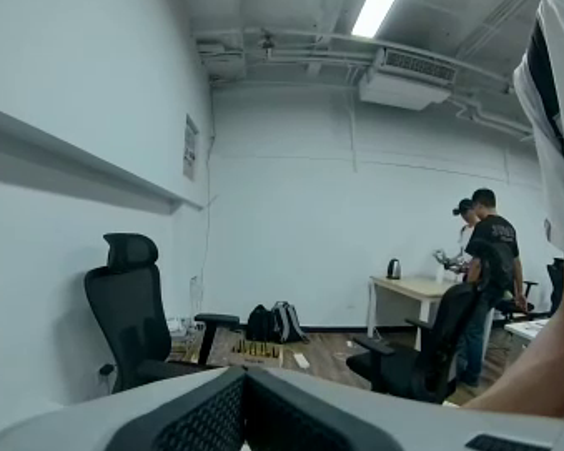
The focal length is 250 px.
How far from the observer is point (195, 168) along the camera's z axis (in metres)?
2.308

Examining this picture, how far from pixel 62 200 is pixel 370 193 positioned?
111.57 inches

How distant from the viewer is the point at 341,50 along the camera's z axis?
2.365 metres

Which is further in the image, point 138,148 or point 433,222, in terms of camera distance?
point 433,222

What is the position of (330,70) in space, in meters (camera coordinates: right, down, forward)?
(0.606, -1.829, 2.796)

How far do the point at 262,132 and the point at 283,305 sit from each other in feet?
6.362

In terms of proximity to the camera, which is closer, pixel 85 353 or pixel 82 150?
pixel 82 150

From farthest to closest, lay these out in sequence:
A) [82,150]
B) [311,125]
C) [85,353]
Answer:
[311,125]
[85,353]
[82,150]

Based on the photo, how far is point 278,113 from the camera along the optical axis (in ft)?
9.286

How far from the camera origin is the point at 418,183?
9.698 ft

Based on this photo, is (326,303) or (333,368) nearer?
(333,368)

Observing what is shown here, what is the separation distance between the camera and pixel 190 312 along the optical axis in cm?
234.4

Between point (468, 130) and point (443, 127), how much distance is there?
0.440 m

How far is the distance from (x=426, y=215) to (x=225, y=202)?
239.2cm

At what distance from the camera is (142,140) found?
1.216 m

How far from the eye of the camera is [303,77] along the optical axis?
281.4 cm

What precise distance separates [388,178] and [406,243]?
0.786m

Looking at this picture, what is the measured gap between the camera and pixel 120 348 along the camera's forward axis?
81.0cm

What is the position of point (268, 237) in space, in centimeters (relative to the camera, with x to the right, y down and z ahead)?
(-14.2, 12.6, 274.9)

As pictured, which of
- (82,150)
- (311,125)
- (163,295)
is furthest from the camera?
(311,125)

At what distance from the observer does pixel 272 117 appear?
2.822m

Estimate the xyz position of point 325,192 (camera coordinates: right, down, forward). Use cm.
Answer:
(48.5, -37.3, 283.8)

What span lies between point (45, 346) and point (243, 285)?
2119 mm
